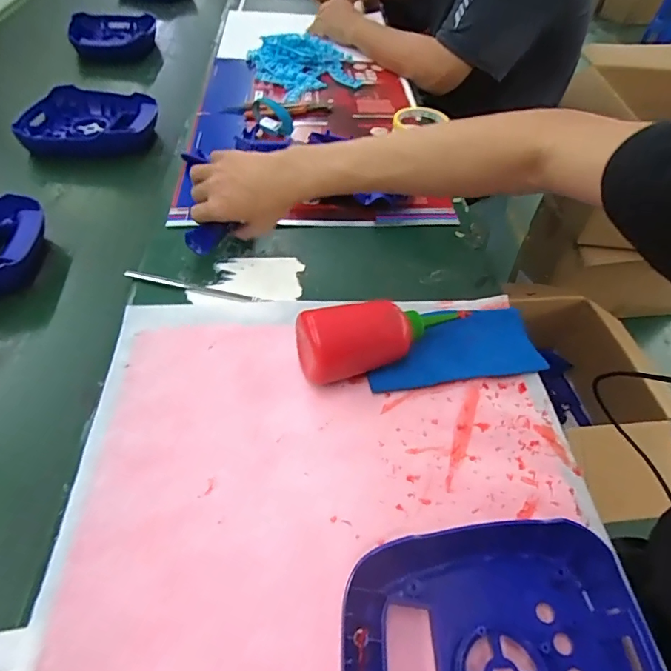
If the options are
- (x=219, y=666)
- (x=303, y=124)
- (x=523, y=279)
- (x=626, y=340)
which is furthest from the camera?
(x=523, y=279)

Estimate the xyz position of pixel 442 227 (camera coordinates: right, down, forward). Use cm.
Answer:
(14.0, -14.1, 58.7)

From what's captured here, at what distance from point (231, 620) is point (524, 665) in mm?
184

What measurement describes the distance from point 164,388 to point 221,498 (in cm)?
11.9

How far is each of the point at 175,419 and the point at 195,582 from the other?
5.17 inches

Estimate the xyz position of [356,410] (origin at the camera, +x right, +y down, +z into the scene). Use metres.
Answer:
(0.019, 0.066, 0.398)

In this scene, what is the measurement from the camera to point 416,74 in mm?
892

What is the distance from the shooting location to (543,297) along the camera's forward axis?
118.1 cm

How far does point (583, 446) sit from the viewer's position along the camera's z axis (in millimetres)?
920

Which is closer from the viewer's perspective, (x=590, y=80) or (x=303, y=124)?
(x=303, y=124)

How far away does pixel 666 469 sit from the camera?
921 mm

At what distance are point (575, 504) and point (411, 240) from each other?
1.145ft

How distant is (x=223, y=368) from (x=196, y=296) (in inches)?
4.13

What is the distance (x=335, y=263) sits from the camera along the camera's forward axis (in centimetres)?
52.4

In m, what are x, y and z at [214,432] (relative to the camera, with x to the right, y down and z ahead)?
(-0.101, 0.081, 0.377)

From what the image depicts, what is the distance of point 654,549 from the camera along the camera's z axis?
0.321m

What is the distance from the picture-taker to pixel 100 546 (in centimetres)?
30.7

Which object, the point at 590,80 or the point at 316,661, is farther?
the point at 590,80

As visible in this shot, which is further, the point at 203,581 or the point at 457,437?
the point at 457,437

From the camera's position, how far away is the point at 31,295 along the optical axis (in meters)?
0.525

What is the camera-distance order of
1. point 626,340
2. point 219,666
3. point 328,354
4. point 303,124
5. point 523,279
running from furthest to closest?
point 523,279 → point 626,340 → point 303,124 → point 328,354 → point 219,666

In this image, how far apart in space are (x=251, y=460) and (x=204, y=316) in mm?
171

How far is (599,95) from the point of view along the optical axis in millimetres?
1215
